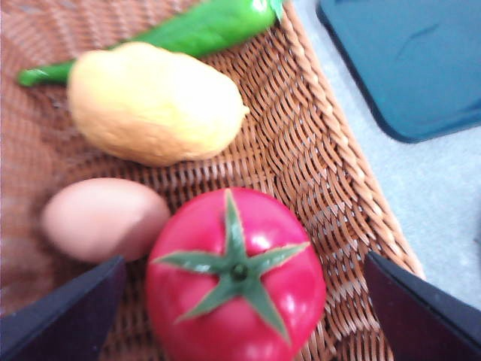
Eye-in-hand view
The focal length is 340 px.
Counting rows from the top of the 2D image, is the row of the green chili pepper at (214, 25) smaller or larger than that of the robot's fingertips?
Smaller
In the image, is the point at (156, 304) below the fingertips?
Yes
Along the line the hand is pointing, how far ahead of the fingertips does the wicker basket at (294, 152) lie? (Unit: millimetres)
Around 97 millimetres
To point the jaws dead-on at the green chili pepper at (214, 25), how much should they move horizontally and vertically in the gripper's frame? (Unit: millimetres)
20 millimetres left, 86 millimetres up
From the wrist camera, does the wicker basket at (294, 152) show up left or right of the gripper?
Right
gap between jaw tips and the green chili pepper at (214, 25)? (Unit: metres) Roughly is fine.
Around 0.15 metres
